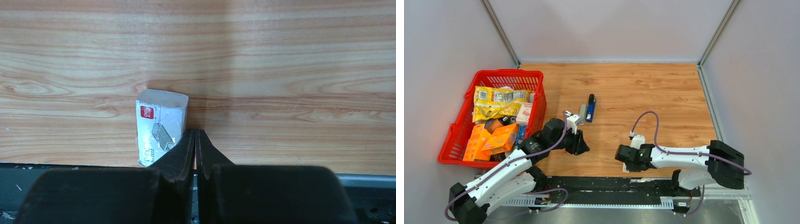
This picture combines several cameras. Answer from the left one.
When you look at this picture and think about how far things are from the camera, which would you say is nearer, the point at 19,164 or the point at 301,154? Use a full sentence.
From the camera's viewpoint, the closer of the point at 19,164 and the point at 301,154 is the point at 301,154.

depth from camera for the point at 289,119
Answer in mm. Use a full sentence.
Seen from the camera, the point at 289,119 lies at a depth of 140 mm.

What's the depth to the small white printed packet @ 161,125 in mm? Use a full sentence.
The small white printed packet @ 161,125 lies at roughly 126 mm from the camera.

